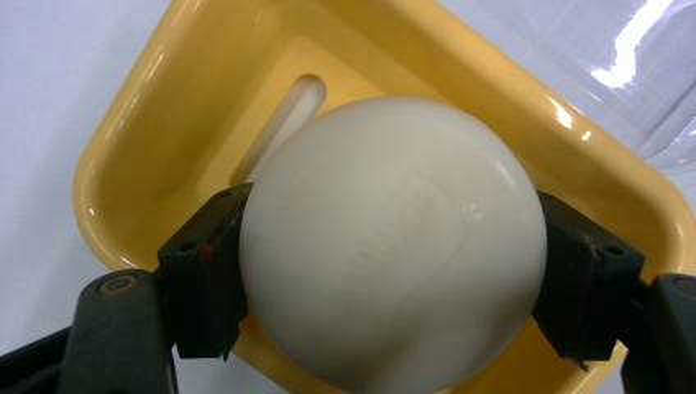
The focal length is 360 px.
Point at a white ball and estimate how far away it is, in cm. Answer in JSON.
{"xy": [393, 247], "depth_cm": 6.8}
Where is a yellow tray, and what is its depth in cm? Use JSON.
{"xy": [230, 51], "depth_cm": 9.6}
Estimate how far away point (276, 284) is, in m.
0.07
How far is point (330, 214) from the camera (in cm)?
7.0
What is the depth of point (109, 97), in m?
0.12
